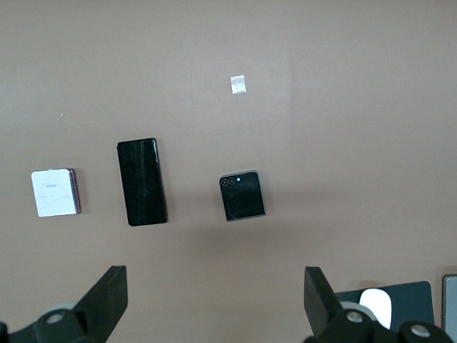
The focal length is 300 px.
Range to the small pale tape square located at (238, 84)?
Answer: 53.2 centimetres from the camera.
How far left or right should I steer the arm to line up with the small pale tape square located at (238, 84)?
Answer: About 1.6 centimetres to the right, I think.
